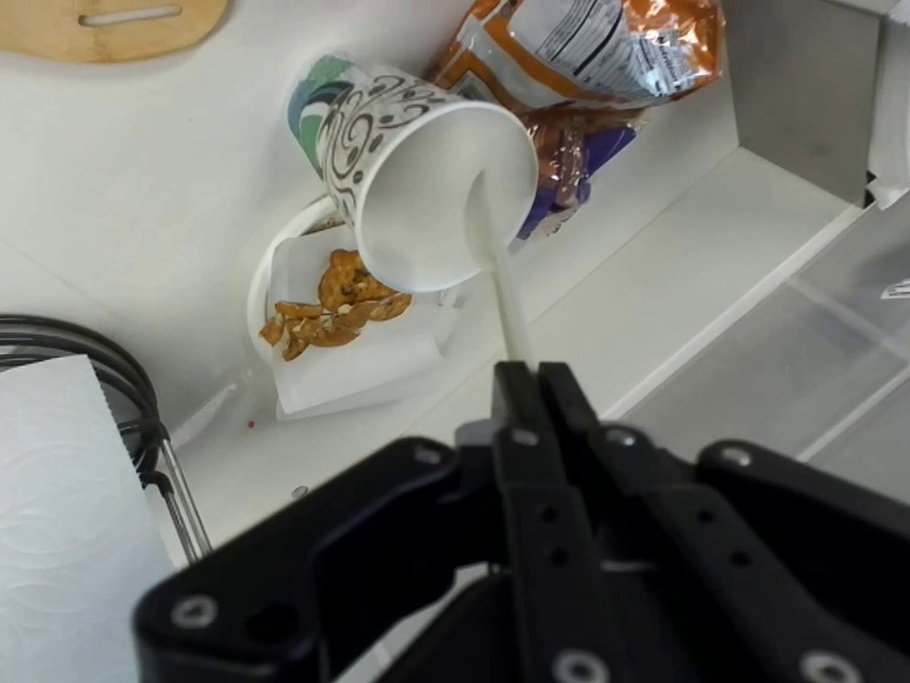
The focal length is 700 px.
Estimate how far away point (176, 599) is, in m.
0.09
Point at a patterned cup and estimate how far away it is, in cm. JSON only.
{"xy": [402, 140], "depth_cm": 26.3}
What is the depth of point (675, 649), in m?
0.08
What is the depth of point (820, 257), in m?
0.49
